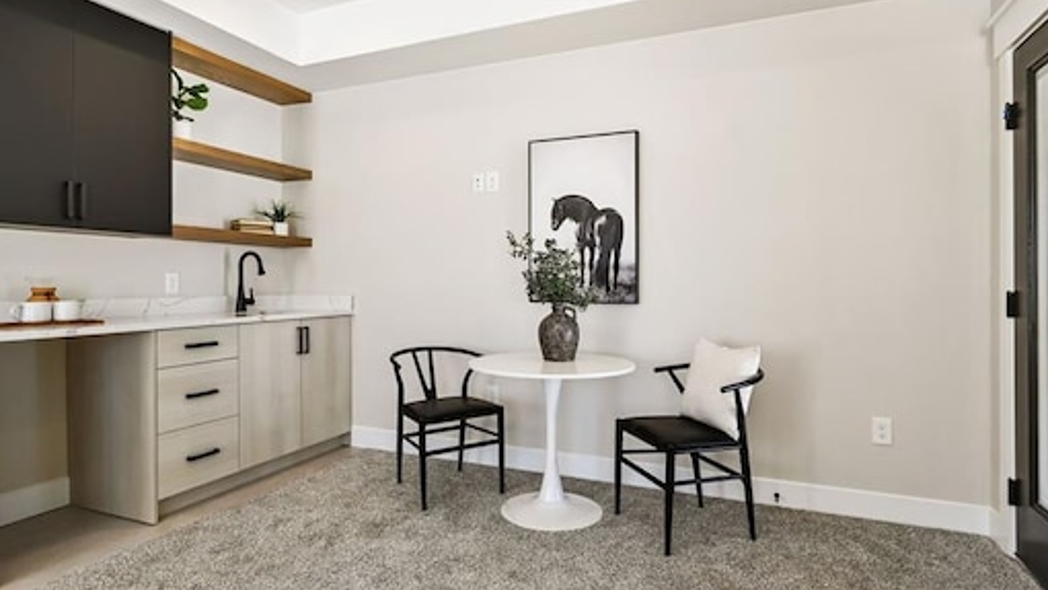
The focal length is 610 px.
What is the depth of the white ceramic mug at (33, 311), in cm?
257.4
